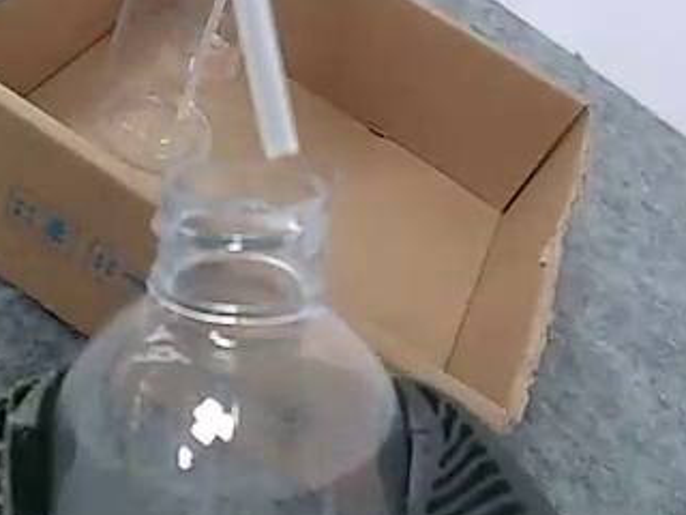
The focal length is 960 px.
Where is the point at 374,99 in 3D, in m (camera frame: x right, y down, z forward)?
(0.011, -0.057, 0.347)

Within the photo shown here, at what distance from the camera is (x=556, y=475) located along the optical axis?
11.67 inches

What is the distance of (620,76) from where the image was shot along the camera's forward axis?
1.529ft

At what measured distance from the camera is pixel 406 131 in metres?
0.353

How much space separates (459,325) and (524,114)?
78 millimetres

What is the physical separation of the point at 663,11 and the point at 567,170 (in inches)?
6.87

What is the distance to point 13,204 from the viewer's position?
0.229 meters

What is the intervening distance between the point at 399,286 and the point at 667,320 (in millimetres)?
116

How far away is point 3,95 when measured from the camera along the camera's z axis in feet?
0.699

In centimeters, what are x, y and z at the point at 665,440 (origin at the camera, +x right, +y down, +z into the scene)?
(10.3, 5.9, 32.8)

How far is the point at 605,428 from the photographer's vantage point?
31.9cm

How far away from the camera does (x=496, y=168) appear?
1.149 ft

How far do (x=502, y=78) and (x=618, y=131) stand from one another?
13.2 cm

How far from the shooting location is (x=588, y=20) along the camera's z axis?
46.0 cm

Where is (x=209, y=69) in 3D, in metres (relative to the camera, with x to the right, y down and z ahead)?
(-0.045, -0.063, 0.321)

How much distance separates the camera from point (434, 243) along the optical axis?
1.091 ft

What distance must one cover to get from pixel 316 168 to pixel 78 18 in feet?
0.306

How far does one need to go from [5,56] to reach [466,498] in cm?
20.6
